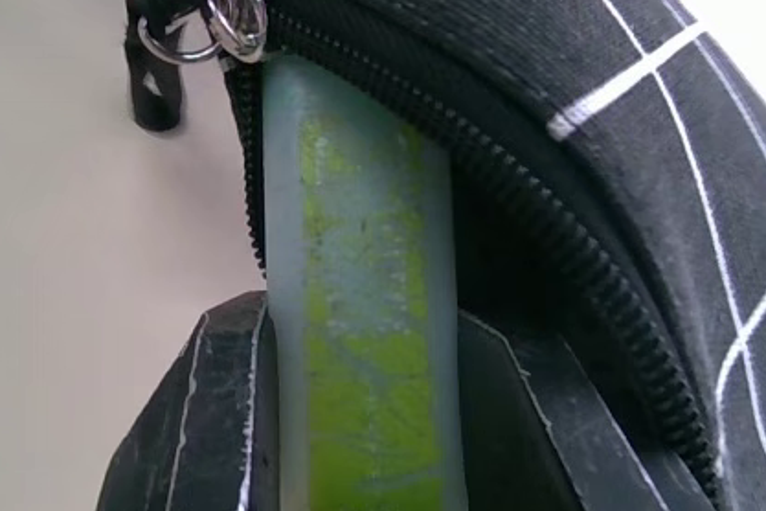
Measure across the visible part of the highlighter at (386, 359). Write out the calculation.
Real span: about 2.1 cm
Endpoints: (277, 364), (455, 357)
Span in the image = sqrt((455 - 277)^2 + (364 - 357)^2) = 178 px
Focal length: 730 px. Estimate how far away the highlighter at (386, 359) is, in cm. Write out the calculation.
Depth = focal length * real span / span in the image = 730 * 2.1 / 178 = 8.6 cm
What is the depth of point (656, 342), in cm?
7.2
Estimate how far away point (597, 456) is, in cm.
6.2
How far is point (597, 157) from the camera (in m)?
0.076
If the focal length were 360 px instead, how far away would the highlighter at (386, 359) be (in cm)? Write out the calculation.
Depth = focal length * real span / span in the image = 360 * 2.1 / 178 = 4.2 cm
